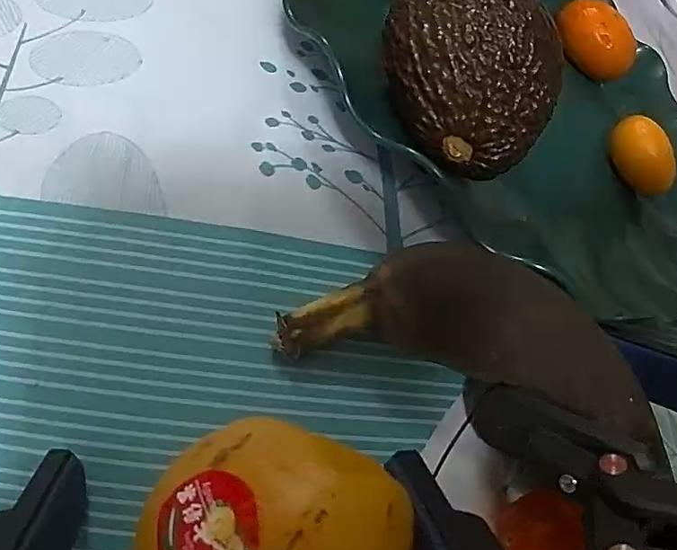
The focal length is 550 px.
### Where along the depth axis is the point at x=49, y=3, counting from the camera?
Around 6.3 inches

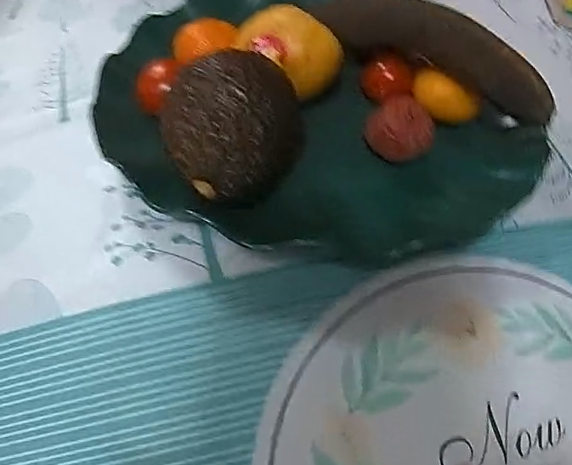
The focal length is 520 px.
### Where along the depth axis is the point at x=387, y=232, counting from the camera?
Around 8.5 inches

